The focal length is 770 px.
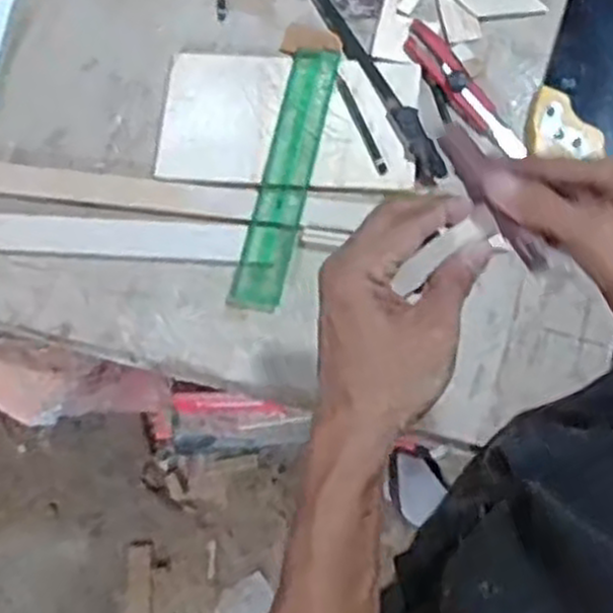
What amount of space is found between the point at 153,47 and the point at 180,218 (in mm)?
188

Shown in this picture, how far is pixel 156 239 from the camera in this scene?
785 mm

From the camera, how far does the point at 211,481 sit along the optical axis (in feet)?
4.972

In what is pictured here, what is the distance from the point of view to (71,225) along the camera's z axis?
31.67 inches

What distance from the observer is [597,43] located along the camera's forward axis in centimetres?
71.4

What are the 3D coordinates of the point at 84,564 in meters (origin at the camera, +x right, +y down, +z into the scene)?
(-0.349, 0.410, 1.548)

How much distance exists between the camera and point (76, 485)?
1563 mm

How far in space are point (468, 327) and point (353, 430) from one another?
1.185 ft

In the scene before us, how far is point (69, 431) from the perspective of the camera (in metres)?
1.583

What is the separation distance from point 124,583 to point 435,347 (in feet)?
4.160

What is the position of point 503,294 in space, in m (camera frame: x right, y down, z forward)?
(0.184, -0.011, 0.719)

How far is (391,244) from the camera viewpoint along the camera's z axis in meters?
0.392

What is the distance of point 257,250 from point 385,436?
39.1cm

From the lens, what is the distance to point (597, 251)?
1.188 feet

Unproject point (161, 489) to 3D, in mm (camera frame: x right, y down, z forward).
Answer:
(-229, 295, 1524)

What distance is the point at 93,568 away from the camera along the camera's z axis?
154.7cm
